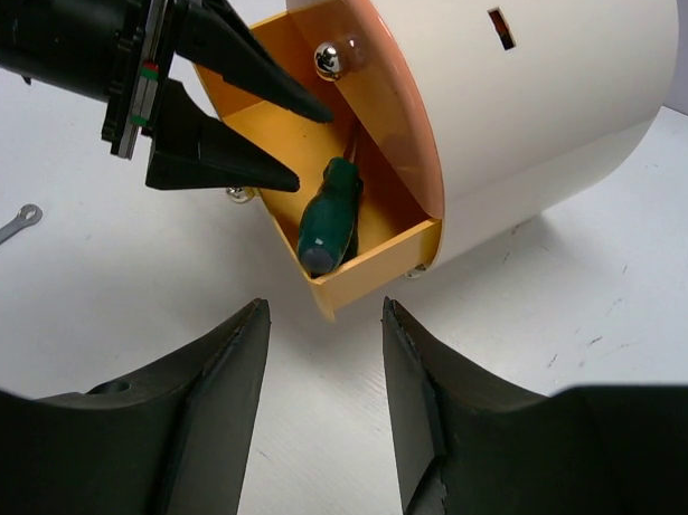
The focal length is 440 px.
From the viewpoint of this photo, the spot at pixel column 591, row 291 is 0.405 metres away.
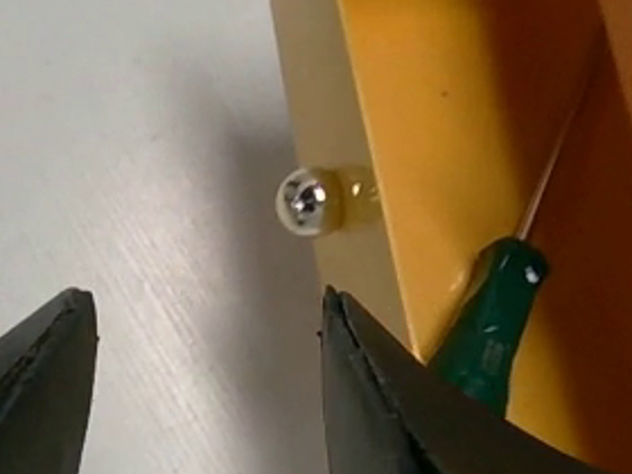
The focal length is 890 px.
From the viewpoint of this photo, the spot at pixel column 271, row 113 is 0.437 metres away.
